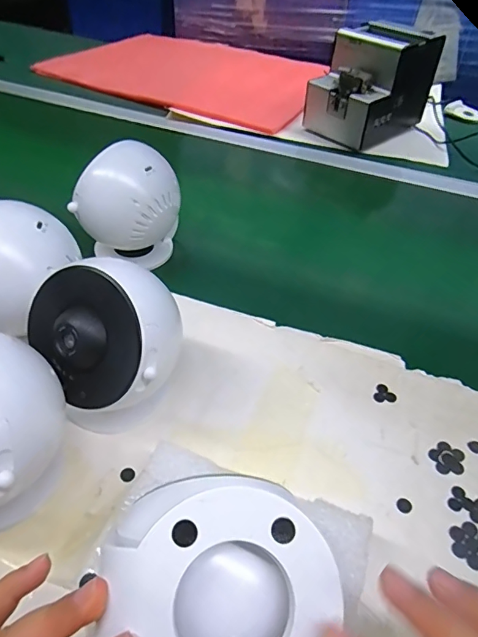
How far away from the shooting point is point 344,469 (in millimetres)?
338

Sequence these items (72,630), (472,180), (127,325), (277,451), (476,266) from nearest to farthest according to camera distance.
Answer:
(72,630) → (127,325) → (277,451) → (472,180) → (476,266)

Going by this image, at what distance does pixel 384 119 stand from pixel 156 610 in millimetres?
748

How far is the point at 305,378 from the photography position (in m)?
0.395

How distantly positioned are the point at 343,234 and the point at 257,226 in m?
0.277

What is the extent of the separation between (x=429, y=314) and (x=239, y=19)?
1004mm

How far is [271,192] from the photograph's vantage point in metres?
1.342

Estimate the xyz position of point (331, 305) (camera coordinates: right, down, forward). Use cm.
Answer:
(31.6, -4.5, 154.5)

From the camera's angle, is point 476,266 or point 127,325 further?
point 476,266

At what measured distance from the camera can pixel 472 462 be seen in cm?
35.0

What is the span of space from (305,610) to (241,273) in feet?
4.536

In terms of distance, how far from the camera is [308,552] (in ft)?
0.606

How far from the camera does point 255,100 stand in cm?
87.6

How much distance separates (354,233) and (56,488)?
4.226 ft

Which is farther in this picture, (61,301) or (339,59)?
(339,59)

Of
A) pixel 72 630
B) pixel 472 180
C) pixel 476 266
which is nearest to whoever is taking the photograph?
pixel 72 630

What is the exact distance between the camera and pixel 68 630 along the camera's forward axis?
17.1 centimetres

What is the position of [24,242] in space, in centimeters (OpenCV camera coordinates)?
(-16.2, -5.7, 34.2)

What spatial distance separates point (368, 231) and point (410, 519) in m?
1.219

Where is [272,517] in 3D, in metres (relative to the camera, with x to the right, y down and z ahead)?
(0.014, 0.081, 0.185)

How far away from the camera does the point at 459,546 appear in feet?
1.005

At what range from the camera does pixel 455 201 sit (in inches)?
51.31

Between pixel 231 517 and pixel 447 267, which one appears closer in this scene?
pixel 231 517
